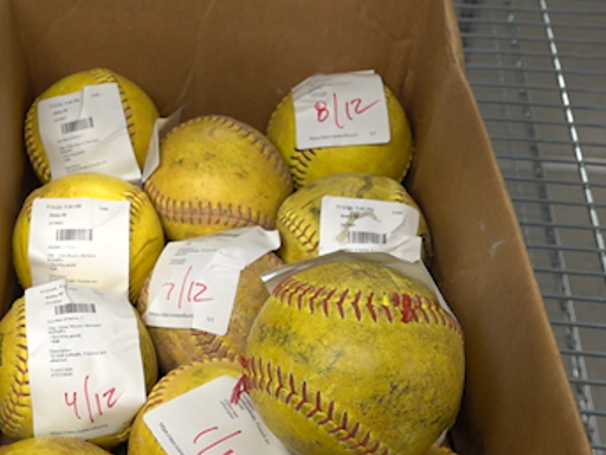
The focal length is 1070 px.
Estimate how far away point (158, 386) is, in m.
0.538
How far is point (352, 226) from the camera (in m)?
0.580
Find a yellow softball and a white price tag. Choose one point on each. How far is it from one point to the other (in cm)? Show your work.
Yellow softball: pixel (355, 366), depth: about 46.7 cm
White price tag: pixel (221, 447), depth: about 50.7 cm
Offset in the image plane: about 7.0 cm
Depth offset = 50.7 - 46.7 = 4.0 cm
Distance = sqrt(offset in the image plane^2 + depth offset^2) = sqrt(7.0^2 + 4.0^2) = 8.1 cm
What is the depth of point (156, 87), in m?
0.707
